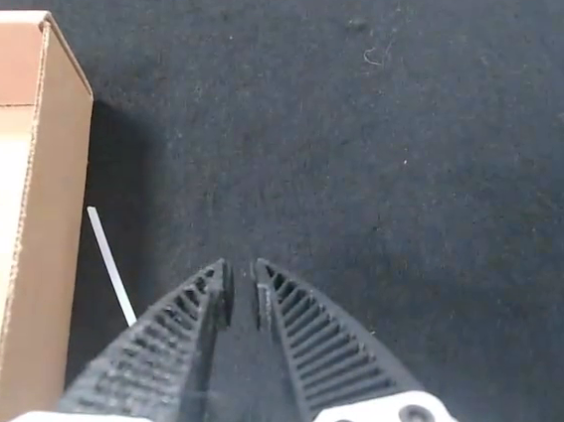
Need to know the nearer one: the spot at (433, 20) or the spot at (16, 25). The nearer one is the spot at (16, 25).
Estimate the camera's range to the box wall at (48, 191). It's about 15.8 centimetres away.
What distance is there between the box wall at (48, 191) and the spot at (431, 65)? 18.5 centimetres or so.
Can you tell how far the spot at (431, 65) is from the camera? The spot at (431, 65) sits about 23.0 centimetres away.
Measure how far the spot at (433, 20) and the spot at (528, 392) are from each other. Roughly 18.4 centimetres.
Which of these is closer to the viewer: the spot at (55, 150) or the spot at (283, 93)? The spot at (55, 150), I think.
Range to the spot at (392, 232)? 19.6 centimetres.
